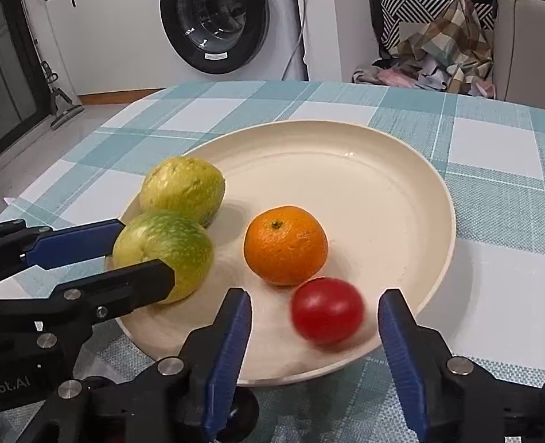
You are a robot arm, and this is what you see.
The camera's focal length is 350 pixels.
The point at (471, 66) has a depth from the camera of 105.2 cm.
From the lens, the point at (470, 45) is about 107.4 cm away.
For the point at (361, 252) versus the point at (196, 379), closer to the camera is the point at (196, 379).
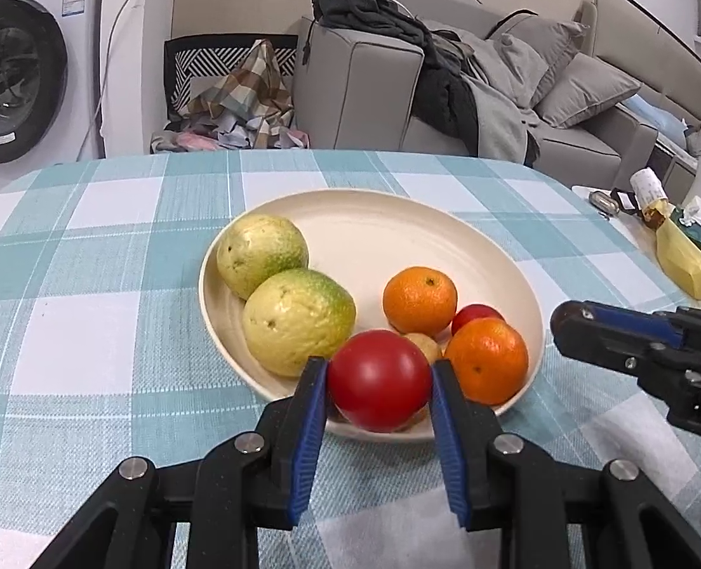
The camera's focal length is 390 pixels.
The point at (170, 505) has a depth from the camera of 6.8 cm.
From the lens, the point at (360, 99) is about 83.7 cm away.
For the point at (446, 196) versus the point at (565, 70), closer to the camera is the point at (446, 196).
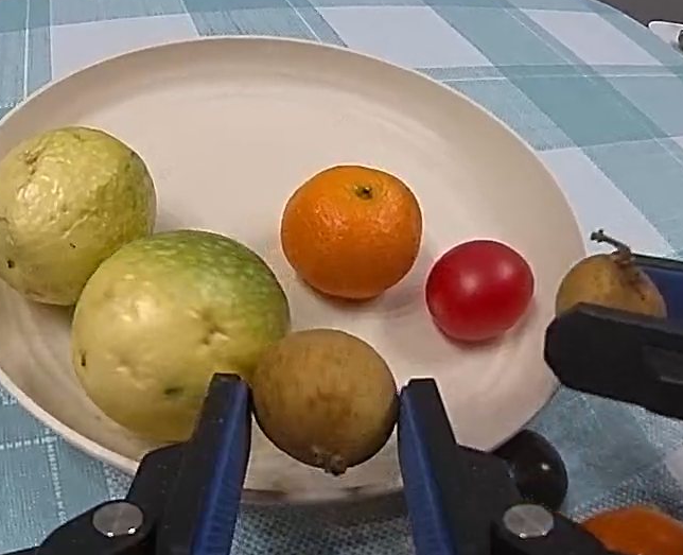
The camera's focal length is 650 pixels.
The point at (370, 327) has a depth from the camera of 19.3 cm.
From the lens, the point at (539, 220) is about 21.7 cm away.
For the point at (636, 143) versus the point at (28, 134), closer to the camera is the point at (28, 134).
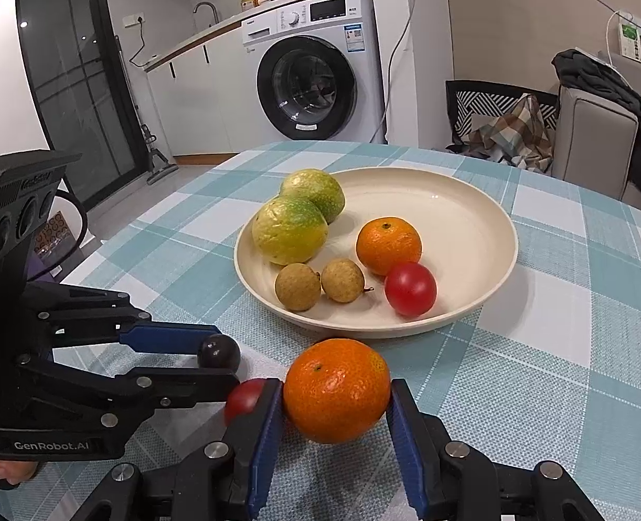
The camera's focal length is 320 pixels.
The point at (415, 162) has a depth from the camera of 36.8 cm.
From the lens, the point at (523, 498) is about 5.1 cm away.
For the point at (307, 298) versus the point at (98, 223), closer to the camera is the point at (307, 298).
